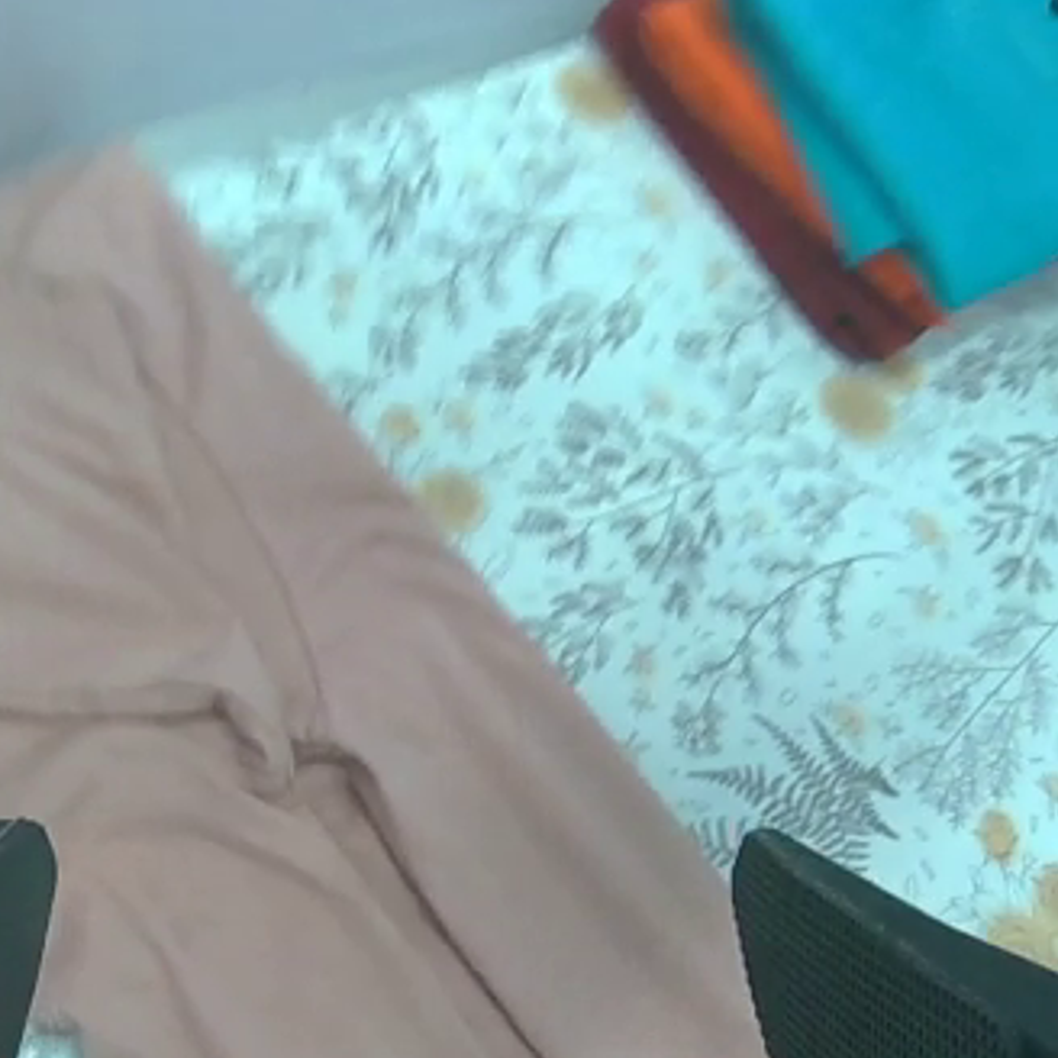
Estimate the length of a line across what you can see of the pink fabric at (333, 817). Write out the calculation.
Physical span ≈ 22.1 cm
Edge pixels: (64, 1024), (543, 658)
Span in the image = √((543 - 64)² + (1024 - 658)²) = 603 px
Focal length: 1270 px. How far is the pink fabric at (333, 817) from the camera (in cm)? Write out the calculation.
Distance = focal length · physical span / span in the image = 1270 · 22.1 / 603 = 46.5 cm
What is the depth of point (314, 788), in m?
0.447
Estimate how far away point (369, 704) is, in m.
0.466
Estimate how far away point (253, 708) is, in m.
0.439
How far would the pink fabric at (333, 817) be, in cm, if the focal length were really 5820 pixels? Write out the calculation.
Distance = focal length · physical span / span in the image = 5820 · 22.1 / 603 = 213.3 cm
